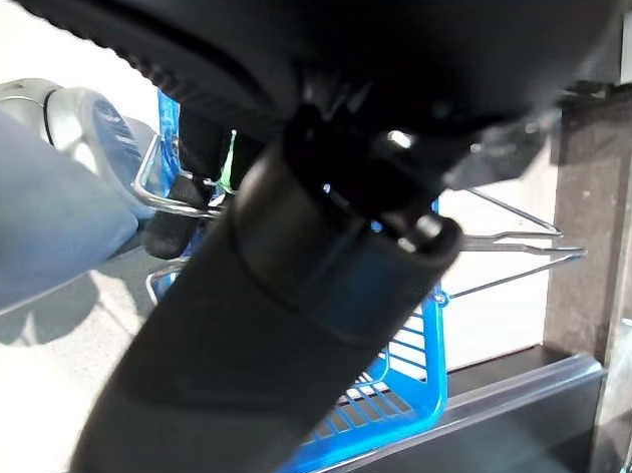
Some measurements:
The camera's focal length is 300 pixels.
[request] Is the point at (565, 128) at a shallower depth than the point at (48, 443)? (Y/N)
[reply] N
[request] Is the point at (498, 267) at a shallower depth than the point at (61, 54)? (Y/N)
[reply] N
[request] Give the depth of the point at (87, 401) relative to the camera.
[reply] 46.0 cm
[request] From this vantage point, how far off is the point at (35, 390)?
[reply] 43.8 cm
[request] distance from camera to the point at (11, 356)?
[reply] 42.6 cm
[request] Based on this photo, what's the distance between the point at (11, 356) and the point at (565, 128)?
[reply] 114.3 cm
